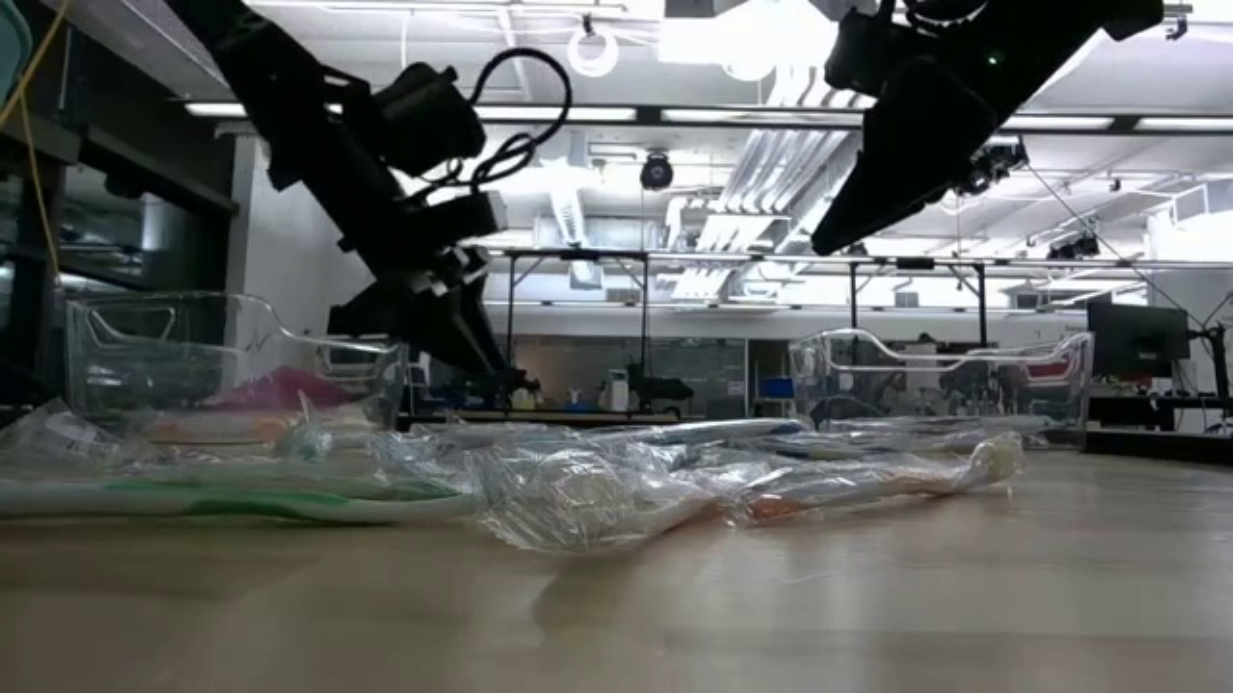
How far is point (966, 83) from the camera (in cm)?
30.0
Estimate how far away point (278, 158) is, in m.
0.437
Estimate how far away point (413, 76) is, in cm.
48.5
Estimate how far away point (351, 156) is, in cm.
44.6
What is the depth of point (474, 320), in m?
0.511
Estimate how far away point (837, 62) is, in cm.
38.1
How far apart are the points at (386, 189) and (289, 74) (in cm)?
9.5
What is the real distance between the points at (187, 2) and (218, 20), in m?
0.020
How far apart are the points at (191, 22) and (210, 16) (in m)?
0.014
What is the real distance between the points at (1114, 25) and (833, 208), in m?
0.192
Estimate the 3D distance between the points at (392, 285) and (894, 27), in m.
0.331
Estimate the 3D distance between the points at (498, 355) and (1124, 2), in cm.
45.5
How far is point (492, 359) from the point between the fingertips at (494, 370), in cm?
1.7
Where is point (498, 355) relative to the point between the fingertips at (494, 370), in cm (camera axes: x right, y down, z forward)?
0.1, -1.2, 1.2
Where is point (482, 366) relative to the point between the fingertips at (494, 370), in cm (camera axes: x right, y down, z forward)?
-0.4, -0.4, -2.3
